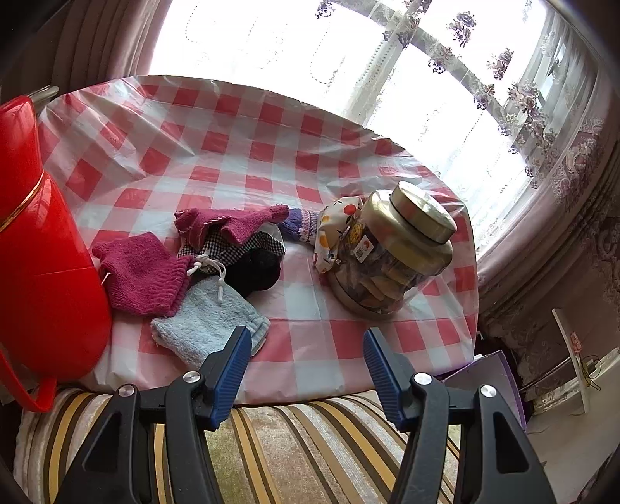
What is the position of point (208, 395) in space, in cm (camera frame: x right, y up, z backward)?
(-3.3, -4.3, -6.8)

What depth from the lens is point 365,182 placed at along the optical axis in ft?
1.80

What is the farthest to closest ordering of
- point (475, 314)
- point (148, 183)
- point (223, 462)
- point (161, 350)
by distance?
point (475, 314)
point (148, 183)
point (161, 350)
point (223, 462)

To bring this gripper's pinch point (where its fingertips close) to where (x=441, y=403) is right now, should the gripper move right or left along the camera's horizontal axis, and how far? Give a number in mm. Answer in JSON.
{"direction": "right", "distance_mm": 44}

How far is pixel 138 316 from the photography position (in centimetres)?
20.3

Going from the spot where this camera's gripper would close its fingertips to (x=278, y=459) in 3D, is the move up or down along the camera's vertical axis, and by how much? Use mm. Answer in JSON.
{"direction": "down", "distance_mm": 98}

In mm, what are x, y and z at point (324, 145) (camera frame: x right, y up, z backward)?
(48, 312, -556)

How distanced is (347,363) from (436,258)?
163 millimetres

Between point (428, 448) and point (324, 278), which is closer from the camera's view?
point (428, 448)

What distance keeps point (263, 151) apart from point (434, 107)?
620mm

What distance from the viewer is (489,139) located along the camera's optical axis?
63.9cm

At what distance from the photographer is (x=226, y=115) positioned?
459 millimetres

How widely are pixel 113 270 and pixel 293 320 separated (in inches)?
8.34

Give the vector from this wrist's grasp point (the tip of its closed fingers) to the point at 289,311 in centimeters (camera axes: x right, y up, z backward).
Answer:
(-2.0, -1.9, -15.7)

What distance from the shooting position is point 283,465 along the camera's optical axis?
0.399 ft

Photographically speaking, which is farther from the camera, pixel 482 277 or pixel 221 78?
pixel 482 277

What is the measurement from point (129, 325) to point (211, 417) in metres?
0.20

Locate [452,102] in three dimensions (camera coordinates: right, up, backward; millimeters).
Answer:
(512, 576, -565)

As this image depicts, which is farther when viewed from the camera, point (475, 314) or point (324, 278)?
point (475, 314)

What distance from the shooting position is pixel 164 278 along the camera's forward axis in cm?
22.8

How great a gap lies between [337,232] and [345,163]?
338 mm

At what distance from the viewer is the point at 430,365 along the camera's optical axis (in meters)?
0.31

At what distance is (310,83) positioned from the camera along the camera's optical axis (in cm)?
50.5

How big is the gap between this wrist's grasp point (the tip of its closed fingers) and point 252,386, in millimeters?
127

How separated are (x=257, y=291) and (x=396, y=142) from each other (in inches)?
29.60

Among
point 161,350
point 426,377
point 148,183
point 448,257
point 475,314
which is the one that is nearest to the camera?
point 426,377

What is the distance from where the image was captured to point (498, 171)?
742mm
